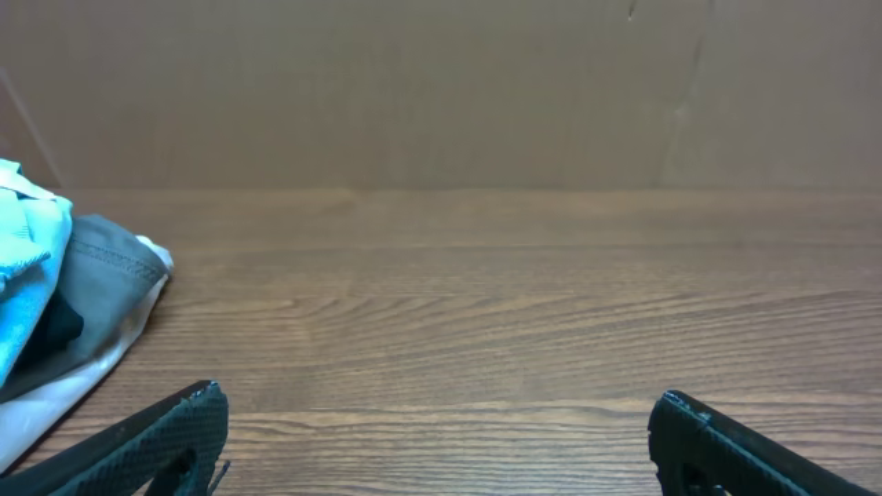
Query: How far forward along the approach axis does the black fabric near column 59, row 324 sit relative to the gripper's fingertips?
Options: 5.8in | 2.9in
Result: 5.8in
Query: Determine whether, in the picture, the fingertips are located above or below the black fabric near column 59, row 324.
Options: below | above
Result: below
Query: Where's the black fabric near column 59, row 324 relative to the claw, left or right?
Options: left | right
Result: left
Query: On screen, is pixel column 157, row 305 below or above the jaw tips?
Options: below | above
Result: above
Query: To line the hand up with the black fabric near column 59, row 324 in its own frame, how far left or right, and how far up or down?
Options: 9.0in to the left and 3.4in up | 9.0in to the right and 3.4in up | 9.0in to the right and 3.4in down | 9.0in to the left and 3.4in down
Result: 9.0in to the left and 3.4in down
